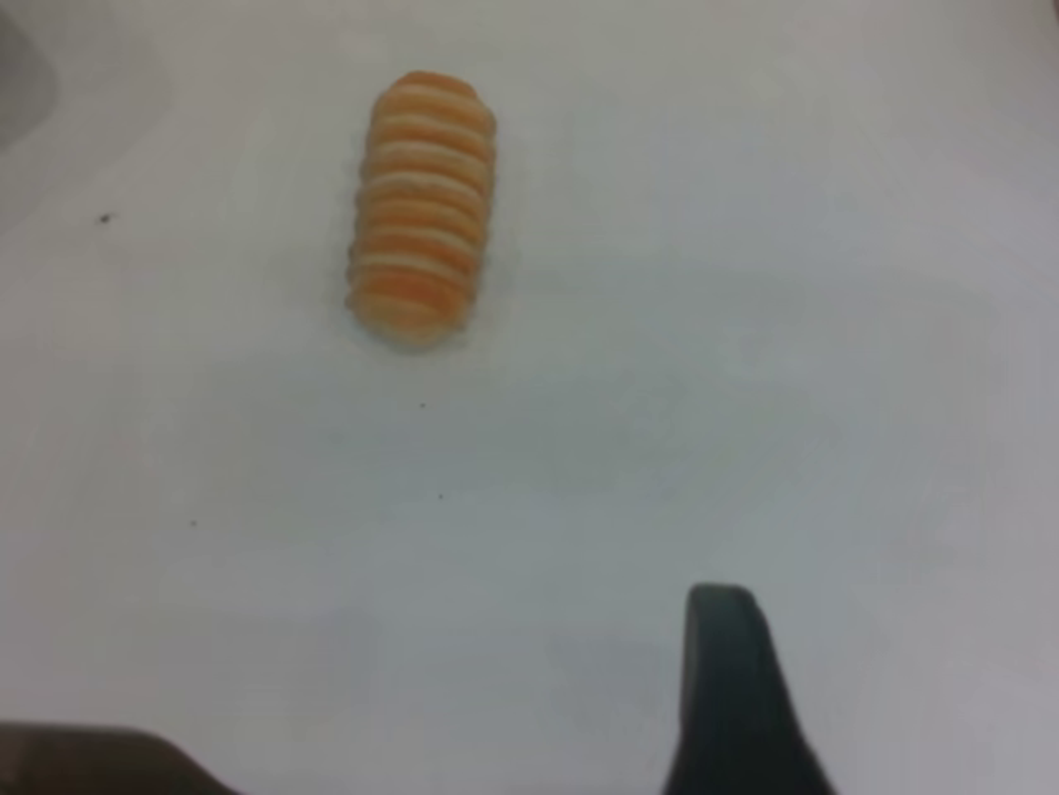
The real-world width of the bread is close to 0.060 m.
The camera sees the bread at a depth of 0.462 m.
